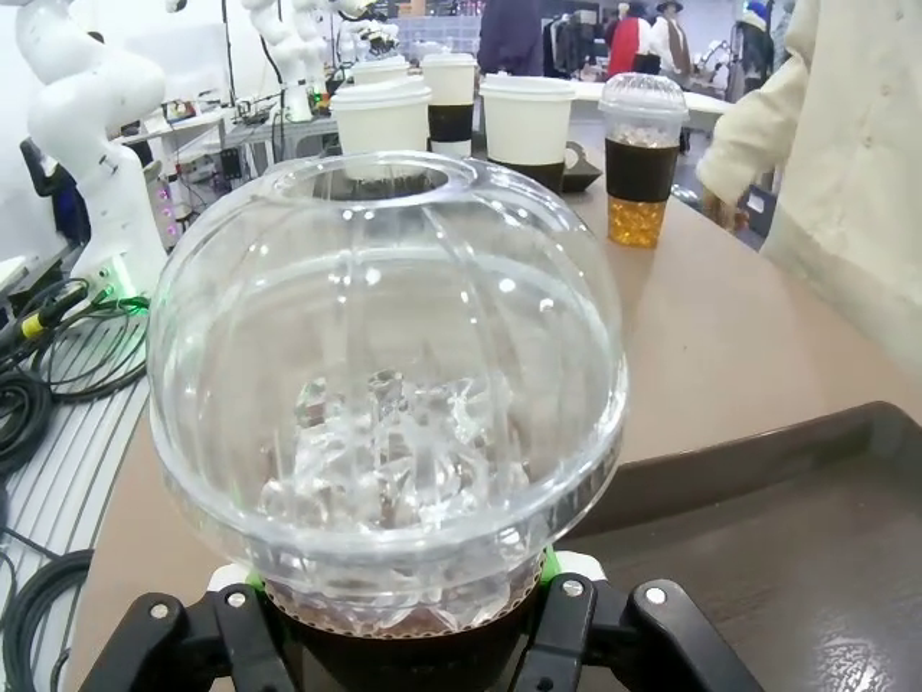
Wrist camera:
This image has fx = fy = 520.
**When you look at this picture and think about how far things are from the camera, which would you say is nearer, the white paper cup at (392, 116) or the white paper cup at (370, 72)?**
white paper cup at (392, 116)

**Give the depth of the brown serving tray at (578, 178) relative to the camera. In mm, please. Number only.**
659

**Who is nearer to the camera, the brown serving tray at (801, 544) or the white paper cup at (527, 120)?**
brown serving tray

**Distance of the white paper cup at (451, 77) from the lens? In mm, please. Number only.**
711

